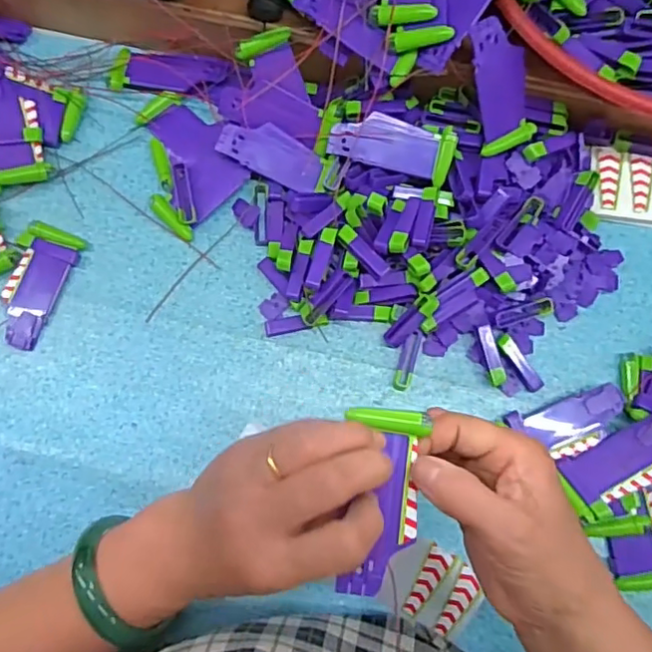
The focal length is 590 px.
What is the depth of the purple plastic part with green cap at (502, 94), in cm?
40.3
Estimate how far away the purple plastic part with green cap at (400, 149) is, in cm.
42.6
